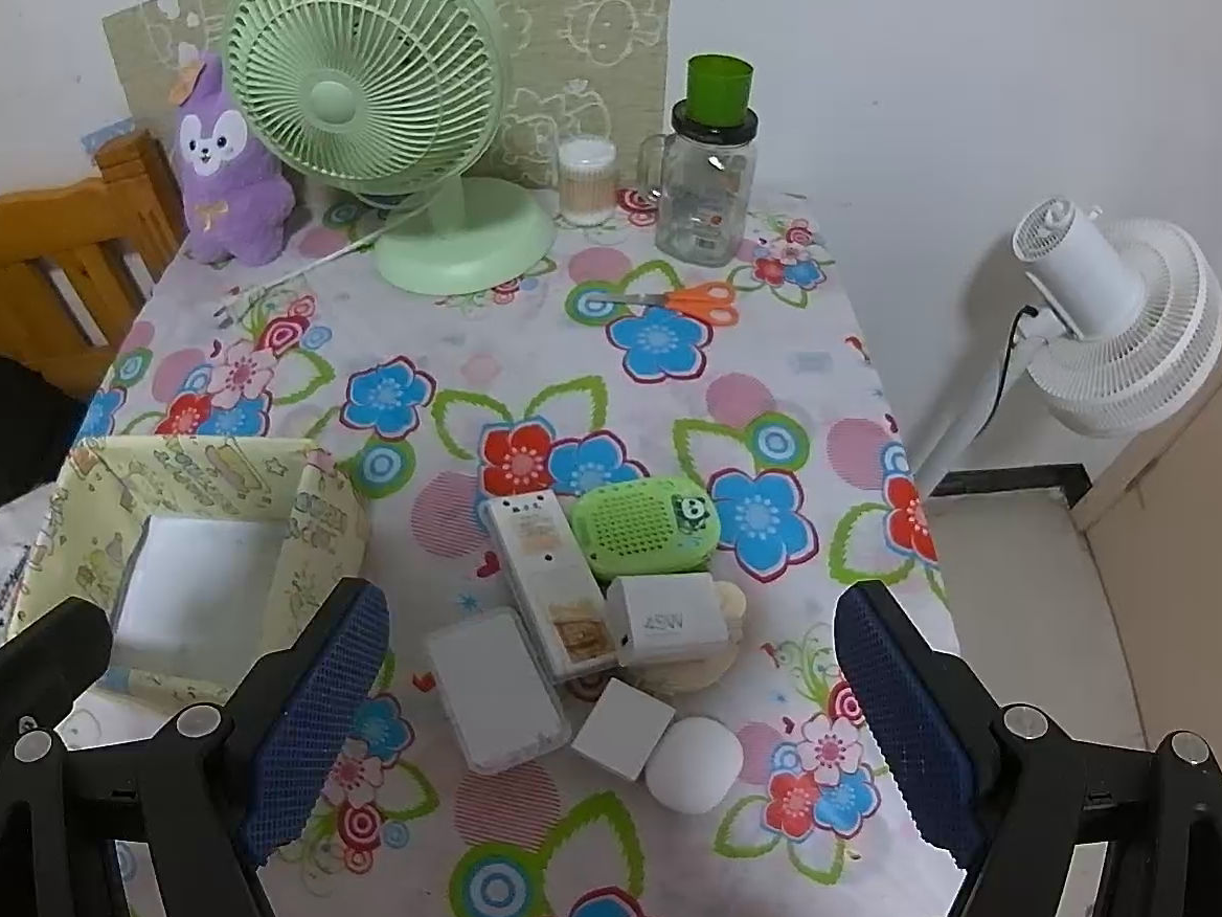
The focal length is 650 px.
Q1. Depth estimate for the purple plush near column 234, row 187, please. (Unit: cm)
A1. 52.3 centimeters.

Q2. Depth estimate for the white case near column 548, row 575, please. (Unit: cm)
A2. 36.3 centimeters.

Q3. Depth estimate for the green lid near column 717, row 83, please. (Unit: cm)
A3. 44.7 centimeters.

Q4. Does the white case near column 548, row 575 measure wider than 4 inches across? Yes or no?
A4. No.

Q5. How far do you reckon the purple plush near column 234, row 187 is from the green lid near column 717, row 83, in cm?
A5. 45.6 centimeters.

